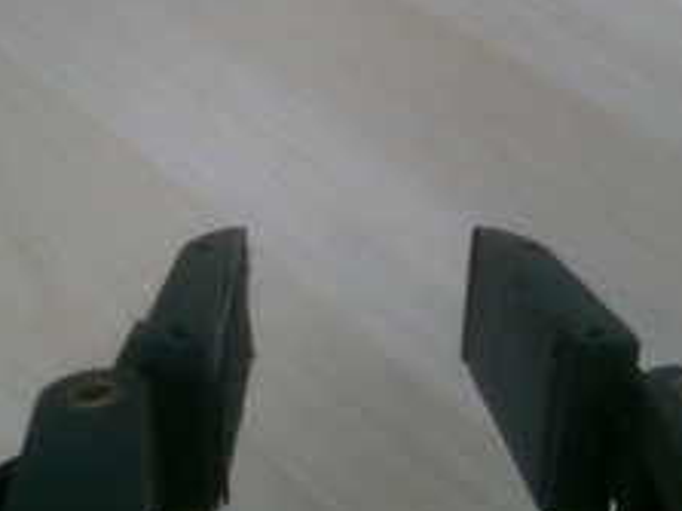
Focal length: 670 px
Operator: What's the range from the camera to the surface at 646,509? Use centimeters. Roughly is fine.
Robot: 7
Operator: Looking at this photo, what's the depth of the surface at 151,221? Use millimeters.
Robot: 162
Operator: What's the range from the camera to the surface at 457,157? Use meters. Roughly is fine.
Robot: 0.16
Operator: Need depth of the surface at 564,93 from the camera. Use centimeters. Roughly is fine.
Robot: 17
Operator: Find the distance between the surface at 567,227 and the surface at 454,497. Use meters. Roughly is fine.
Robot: 0.07
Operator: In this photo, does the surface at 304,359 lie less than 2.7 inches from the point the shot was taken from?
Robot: no
